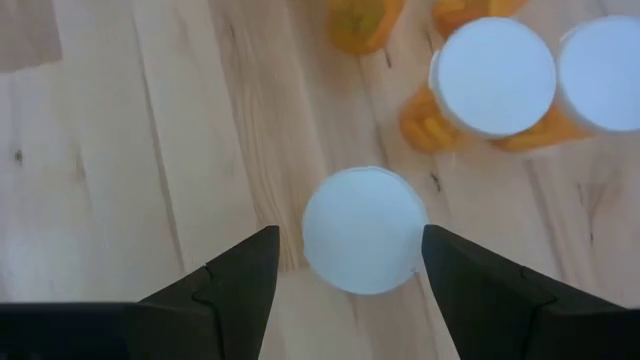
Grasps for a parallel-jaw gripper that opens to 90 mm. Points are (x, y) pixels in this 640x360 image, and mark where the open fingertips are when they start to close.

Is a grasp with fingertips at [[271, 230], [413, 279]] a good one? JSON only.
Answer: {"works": true}

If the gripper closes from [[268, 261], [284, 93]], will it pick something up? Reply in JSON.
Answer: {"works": false, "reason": "slips"}

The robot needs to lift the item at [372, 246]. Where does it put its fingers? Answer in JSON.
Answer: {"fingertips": [[318, 295], [380, 154]]}

